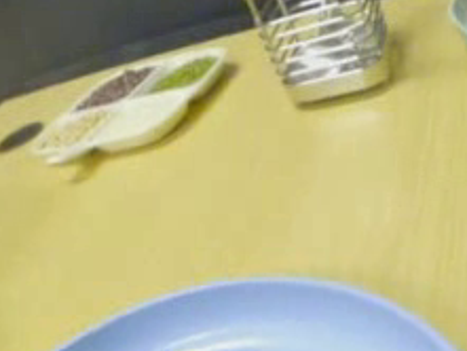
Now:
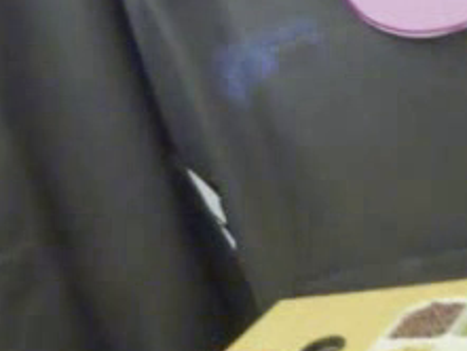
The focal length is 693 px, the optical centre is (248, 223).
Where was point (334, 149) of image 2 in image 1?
out of view
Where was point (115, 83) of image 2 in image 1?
out of view
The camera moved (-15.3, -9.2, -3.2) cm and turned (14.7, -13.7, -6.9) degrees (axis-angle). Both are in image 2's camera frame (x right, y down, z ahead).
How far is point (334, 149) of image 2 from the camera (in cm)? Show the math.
Match in image 1: out of view, so can't triangulate
Estimated depth ≈ 100.0 cm
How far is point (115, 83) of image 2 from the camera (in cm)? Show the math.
Match in image 1: out of view, so can't triangulate
Estimated depth ≈ 99.5 cm
